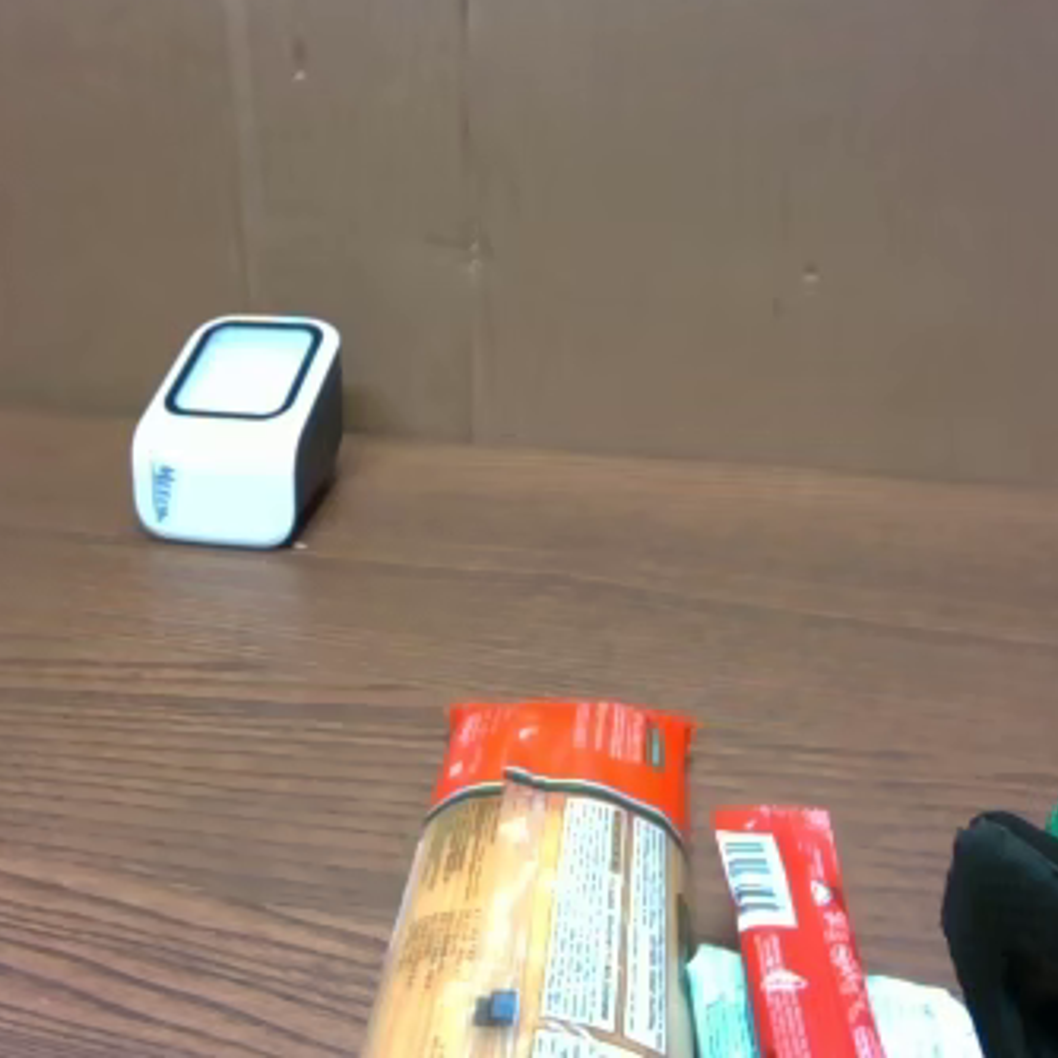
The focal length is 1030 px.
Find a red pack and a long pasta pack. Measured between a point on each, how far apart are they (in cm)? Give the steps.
Red pack: pixel (809, 999), depth ≈ 24.2 cm
Long pasta pack: pixel (536, 961), depth ≈ 25.8 cm
Difference across the image ≈ 6.3 cm
Depth difference = 25.8 − 24.2 = 1.6 cm
Total distance = √(difference across the image² + depth difference²) = √(6.3² + 1.6²) = 6.5 cm
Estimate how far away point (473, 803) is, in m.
0.314
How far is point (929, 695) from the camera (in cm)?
41.2
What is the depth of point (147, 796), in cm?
36.7
